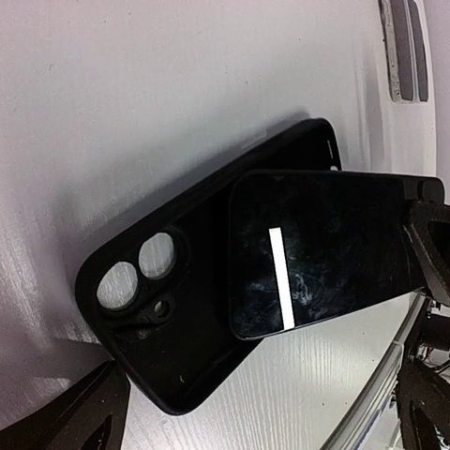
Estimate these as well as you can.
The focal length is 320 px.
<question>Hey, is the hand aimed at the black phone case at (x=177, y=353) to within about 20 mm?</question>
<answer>No</answer>
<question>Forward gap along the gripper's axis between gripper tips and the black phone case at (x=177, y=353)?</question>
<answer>Approximately 1.6 cm</answer>
